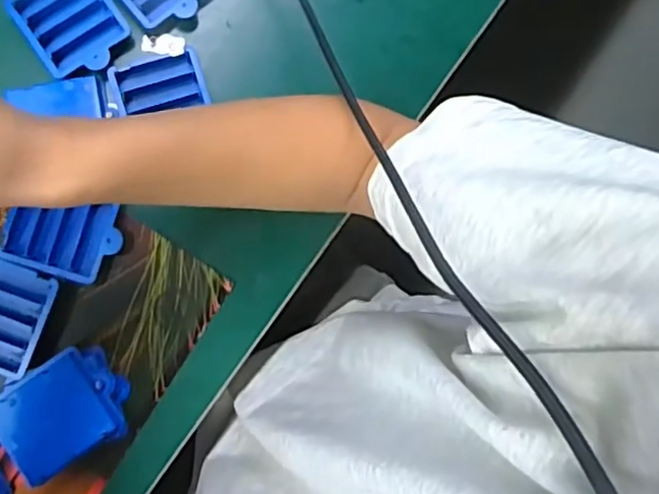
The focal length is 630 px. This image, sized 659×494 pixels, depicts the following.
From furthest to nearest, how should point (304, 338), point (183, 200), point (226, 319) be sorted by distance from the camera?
point (304, 338) > point (226, 319) > point (183, 200)

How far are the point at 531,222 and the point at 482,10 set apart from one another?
29.0 centimetres

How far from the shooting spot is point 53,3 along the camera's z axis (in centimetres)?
42.0

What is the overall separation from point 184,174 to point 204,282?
132 millimetres

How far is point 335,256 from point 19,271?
0.278 metres

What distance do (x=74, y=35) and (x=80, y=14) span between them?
1.6 cm

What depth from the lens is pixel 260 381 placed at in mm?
505

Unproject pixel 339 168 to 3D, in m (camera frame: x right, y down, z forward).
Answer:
(0.004, -0.048, 0.379)

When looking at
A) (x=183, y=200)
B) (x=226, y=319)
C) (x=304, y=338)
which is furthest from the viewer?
(x=304, y=338)

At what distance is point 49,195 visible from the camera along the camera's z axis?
10.89 inches

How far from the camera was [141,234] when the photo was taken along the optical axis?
1.443ft

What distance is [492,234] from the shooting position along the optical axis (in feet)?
0.921

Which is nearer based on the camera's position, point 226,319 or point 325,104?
point 325,104

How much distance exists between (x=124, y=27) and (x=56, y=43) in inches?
1.94

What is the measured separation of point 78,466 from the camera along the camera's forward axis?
44.0 cm

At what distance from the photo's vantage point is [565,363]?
228 mm

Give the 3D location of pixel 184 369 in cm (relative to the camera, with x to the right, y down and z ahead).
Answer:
(-10.5, 8.6, 44.8)

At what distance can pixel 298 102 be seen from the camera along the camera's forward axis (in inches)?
13.91

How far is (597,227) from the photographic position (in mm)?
236

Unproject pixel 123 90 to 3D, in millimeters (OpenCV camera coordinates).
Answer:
(-149, -112, 429)

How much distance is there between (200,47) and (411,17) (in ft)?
0.538

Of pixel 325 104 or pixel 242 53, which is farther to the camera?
pixel 242 53

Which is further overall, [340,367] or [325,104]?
[340,367]
